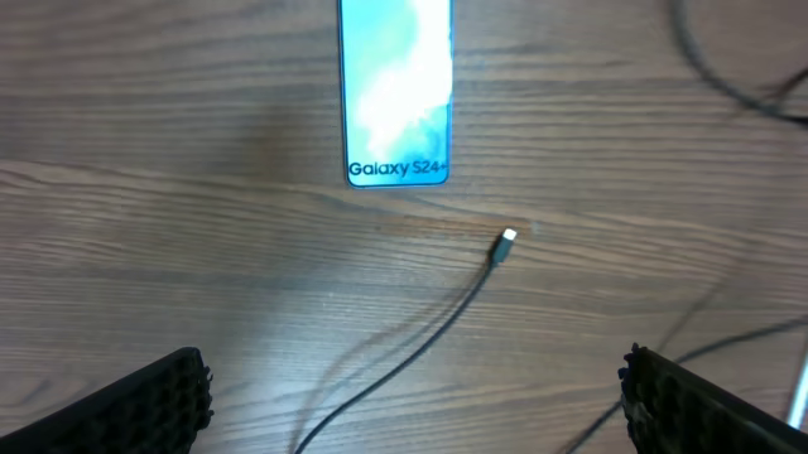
Operator: How deep is the phone at 394,30 relative to the fingertips, in the gripper's pointing direction? Reply in plain English.
Robot: The remaining forward travel before the fingers are even with the phone at 394,30 is 8.9 in.
Operator: how much sideways and how much vertical for the gripper to target the phone at 394,30
Reply in plain English.
Robot: To line the gripper up with the phone at 394,30, it should move 0.3 in left and 2.8 in up.
